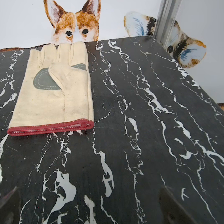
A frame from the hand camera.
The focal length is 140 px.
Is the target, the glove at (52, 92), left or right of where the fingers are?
left
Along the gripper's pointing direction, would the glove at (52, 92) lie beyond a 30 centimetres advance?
no
